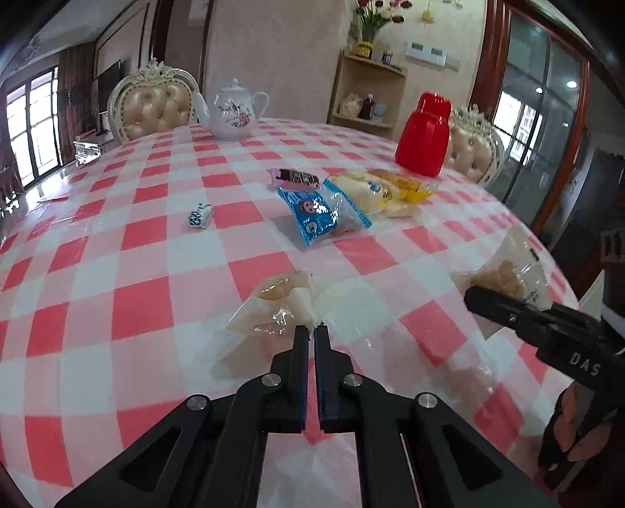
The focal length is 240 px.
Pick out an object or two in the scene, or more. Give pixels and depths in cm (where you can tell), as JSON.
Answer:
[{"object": "small blue-white candy", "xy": [200, 215], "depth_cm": 23.5}, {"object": "clear pouch", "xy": [274, 309]}, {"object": "dark bar", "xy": [297, 178], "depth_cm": 32.5}, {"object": "shiny blue wrapper", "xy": [322, 213], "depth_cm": 24.6}, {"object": "round white porcelain teapot", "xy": [234, 113], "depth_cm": 46.9}, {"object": "tablecloth", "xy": [137, 242], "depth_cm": 20.8}]

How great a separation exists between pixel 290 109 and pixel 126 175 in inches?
42.67

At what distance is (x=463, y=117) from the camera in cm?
89.6

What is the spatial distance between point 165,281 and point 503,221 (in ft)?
2.257

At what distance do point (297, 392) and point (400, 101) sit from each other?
150.6cm

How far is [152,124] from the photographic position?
809 mm

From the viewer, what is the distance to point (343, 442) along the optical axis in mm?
115

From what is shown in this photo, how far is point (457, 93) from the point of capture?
868mm

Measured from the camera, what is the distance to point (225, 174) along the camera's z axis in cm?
35.4

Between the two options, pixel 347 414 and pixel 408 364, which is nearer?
pixel 347 414

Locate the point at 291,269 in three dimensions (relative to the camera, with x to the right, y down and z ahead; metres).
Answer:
(-0.016, -0.001, 0.216)

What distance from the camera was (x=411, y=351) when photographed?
168 millimetres

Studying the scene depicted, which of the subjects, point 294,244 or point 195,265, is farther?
point 294,244

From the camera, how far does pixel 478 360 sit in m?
0.165

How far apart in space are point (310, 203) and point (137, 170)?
1.211 ft

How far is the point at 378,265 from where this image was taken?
240 mm

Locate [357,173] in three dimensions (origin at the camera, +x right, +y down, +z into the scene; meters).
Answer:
(0.068, -0.134, 0.311)

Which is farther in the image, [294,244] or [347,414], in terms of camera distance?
[294,244]
